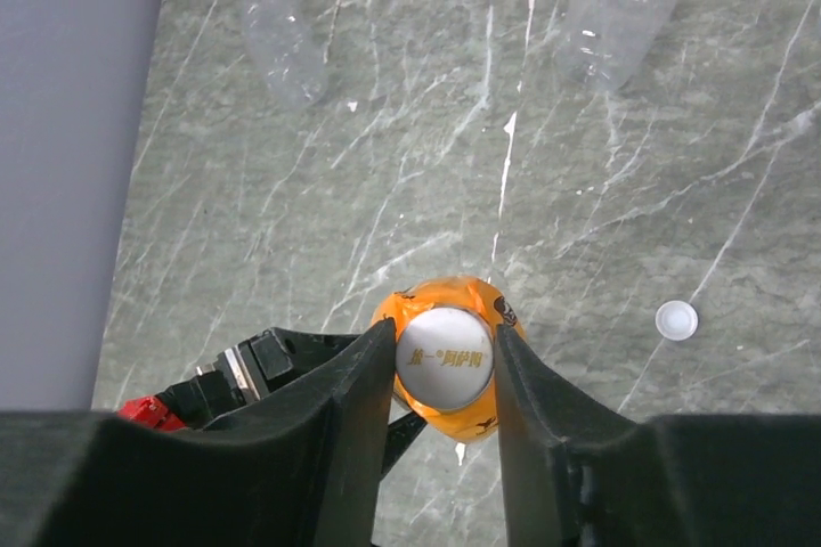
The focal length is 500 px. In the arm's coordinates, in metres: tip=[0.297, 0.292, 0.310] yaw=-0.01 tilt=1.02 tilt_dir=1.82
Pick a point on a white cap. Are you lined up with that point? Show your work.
White cap: pixel (445, 348)
Spot straight below the gripper: (443, 333)
Gap right in the picture ≈ 0.001 m
Gap up in the picture ≈ -0.004 m
Picture right, in the arm's axes = (cos(yaw), sin(yaw)) = (cos(-0.01), sin(-0.01)) = (1.000, -0.010)
Picture up, in the arm's axes = (-sin(yaw), cos(yaw)) = (0.010, 1.000)
Move = gap right × picture right + gap up × picture up = 0.001 × (1.000, -0.010) + (-0.004) × (0.010, 1.000) = (0.001, -0.004) m
Goal = tip + move = (0.297, 0.292) + (0.001, -0.004) = (0.298, 0.288) m
Distance to move = √(0.001² + (-0.004)²) = 0.004 m
Lined up (within 0.02 m)? 0.004 < 0.02, so yes
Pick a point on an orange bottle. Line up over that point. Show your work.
Orange bottle: pixel (448, 312)
Spot straight below the gripper: (443, 333)
Gap right in the picture ≈ 0.001 m
Gap up in the picture ≈ 0.006 m
Picture right, in the arm's axes = (cos(yaw), sin(yaw)) = (cos(-0.01), sin(-0.01)) = (1.000, -0.010)
Picture up, in the arm's axes = (-sin(yaw), cos(yaw)) = (0.010, 1.000)
Move = gap right × picture right + gap up × picture up = 0.001 × (1.000, -0.010) + 0.006 × (0.010, 1.000) = (0.001, 0.006) m
Goal = tip + move = (0.297, 0.292) + (0.001, 0.006) = (0.298, 0.298) m
Distance to move = √(0.001² + 0.006²) = 0.006 m
Lined up to begin with (within 0.02 m)? 0.006 < 0.02, so yes
